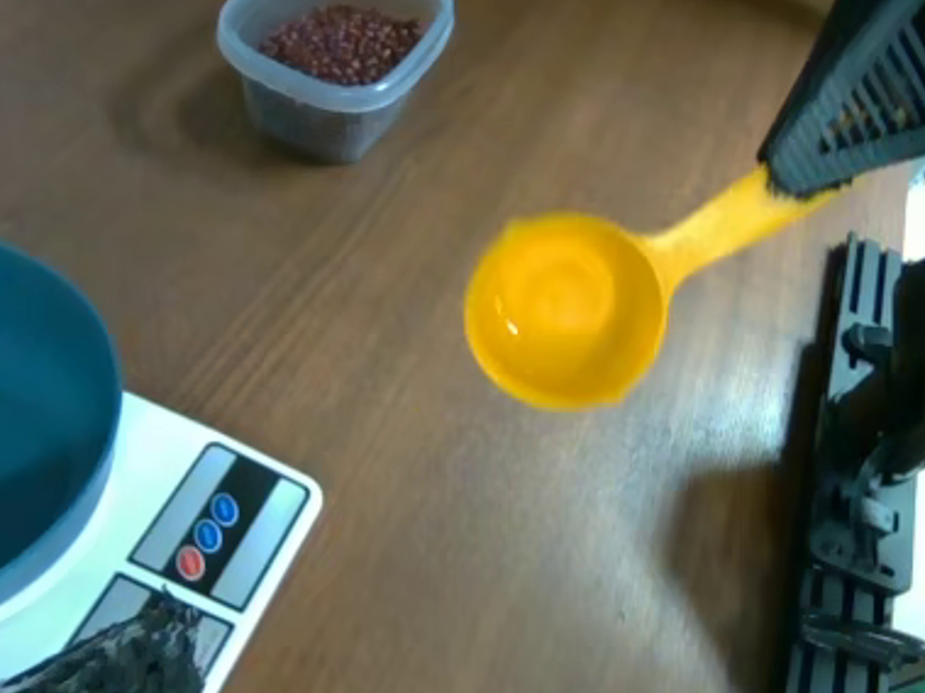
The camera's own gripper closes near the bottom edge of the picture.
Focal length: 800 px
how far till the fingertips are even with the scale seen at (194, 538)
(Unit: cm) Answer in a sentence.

In the gripper's forward direction, the gap from the tips to the scale seen at (194, 538) measures 22.6 cm.

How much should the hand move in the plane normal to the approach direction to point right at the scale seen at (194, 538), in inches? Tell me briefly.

Go 7.0 in left and 6.0 in down.

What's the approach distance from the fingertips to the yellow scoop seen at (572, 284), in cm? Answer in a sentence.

Measured along the approach axis, the fingertips are short of the yellow scoop seen at (572, 284) by 17.9 cm.

